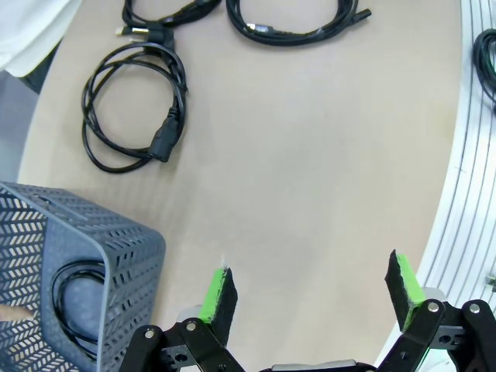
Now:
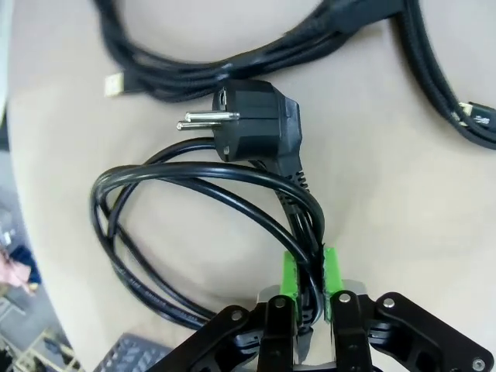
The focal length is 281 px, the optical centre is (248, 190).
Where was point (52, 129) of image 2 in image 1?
[82, 51]
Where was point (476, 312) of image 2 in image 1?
[306, 172]
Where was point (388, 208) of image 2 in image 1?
[218, 77]
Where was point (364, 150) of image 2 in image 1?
[208, 52]
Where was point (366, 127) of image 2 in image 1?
[209, 44]
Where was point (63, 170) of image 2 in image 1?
[79, 69]
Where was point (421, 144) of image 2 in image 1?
[235, 49]
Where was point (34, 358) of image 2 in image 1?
out of view
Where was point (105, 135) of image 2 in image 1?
[107, 51]
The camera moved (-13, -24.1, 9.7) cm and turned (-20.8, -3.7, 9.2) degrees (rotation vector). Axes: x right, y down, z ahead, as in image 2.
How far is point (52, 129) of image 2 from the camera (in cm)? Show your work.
Match in image 1: (82, 51)
Lens distortion: too large to triangulate
Estimated depth ~ 17.5 cm
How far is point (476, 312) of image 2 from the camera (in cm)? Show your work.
Match in image 1: (306, 172)
Lens distortion: too large to triangulate
Estimated depth ~ 16.9 cm
